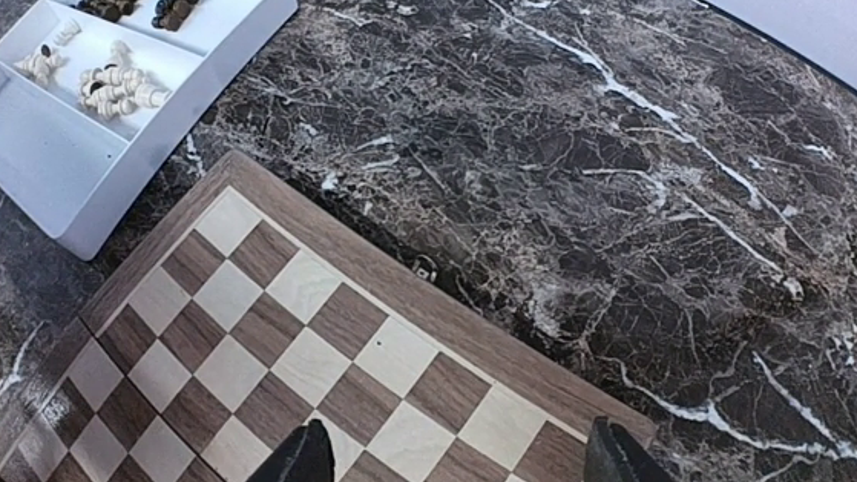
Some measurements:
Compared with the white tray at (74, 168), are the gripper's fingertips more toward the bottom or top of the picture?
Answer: Bottom
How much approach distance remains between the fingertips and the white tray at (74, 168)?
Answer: 23.3 cm
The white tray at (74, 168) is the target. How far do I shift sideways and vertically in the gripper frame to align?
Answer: Left by 28.7 cm, down by 4.0 cm
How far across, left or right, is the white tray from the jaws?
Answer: Left by 28.7 cm
